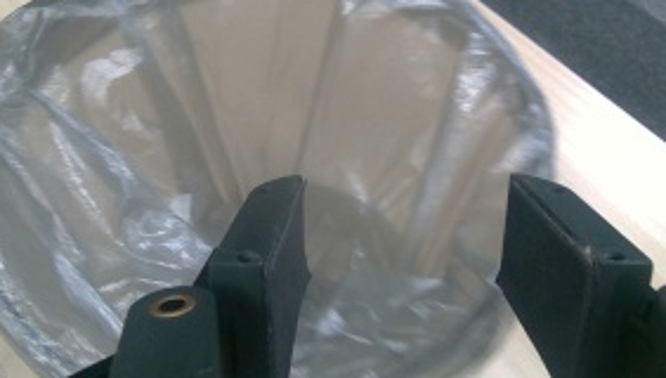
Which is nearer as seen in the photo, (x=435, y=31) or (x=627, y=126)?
(x=435, y=31)

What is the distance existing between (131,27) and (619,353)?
0.17m

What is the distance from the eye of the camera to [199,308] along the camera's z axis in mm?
62

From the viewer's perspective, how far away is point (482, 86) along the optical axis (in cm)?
16.3

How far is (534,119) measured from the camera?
15.1 centimetres

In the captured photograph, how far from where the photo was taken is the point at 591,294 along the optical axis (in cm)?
6.6

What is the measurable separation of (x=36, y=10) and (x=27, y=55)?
14 mm

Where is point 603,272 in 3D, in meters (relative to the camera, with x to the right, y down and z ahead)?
(0.035, 0.011, 0.064)

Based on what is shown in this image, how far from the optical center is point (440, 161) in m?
0.17

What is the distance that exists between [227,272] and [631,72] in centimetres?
146.7

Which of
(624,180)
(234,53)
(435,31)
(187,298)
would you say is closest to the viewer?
(187,298)

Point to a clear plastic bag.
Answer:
(216, 107)

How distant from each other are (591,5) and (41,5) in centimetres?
154.4

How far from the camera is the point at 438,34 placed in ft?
0.57

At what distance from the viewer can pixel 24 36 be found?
15.0 centimetres

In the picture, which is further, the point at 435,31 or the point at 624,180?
the point at 624,180

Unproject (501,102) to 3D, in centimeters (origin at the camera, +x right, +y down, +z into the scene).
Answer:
(5.3, -2.7, 15.9)

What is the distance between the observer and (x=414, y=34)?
6.95 inches
